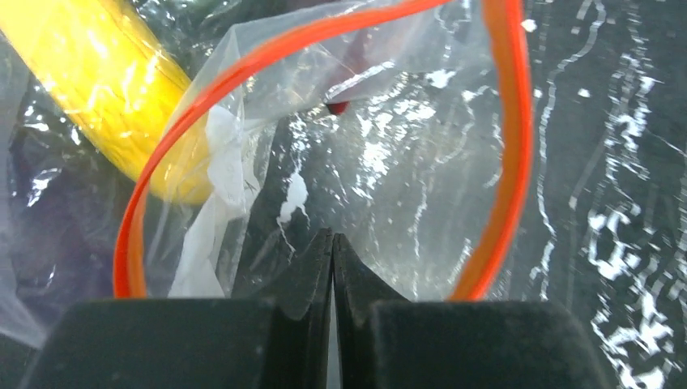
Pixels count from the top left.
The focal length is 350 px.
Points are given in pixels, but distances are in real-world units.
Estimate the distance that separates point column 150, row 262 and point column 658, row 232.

290 millimeters.

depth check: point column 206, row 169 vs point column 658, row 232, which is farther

Point column 658, row 232.

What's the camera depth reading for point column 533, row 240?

199 millimeters.

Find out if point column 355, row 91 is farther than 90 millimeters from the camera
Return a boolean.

True

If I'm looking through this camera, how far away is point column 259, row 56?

171 millimeters.

